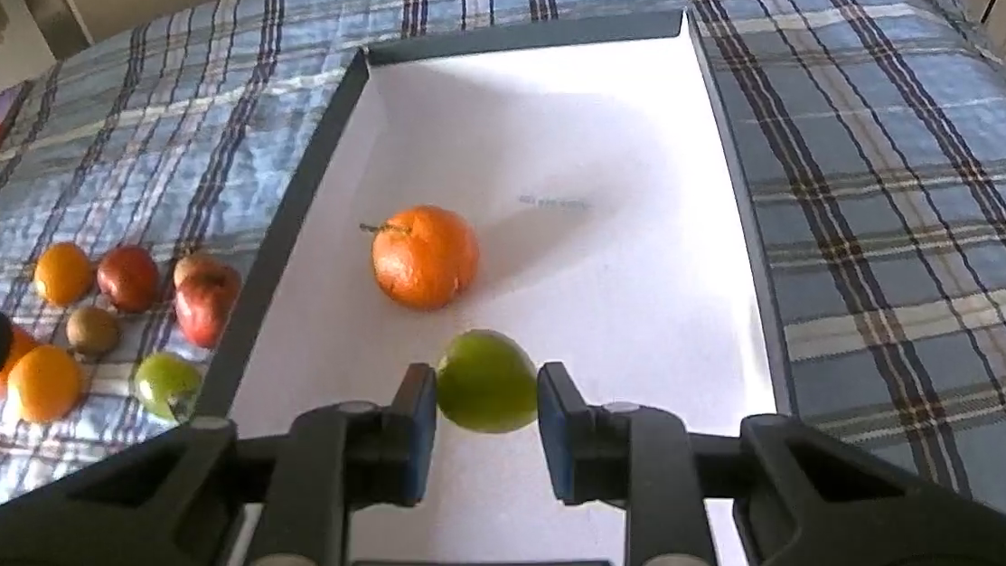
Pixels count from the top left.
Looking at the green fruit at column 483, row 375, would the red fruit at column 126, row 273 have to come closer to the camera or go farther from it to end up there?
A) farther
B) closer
B
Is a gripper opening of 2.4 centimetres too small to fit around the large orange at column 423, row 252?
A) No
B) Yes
B
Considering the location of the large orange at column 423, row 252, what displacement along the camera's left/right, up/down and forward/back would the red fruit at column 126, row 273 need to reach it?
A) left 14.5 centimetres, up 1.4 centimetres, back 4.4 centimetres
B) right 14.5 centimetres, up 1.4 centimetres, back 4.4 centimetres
B
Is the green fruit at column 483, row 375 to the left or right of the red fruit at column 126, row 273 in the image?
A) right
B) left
A
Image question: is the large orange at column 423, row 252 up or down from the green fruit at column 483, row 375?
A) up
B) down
A
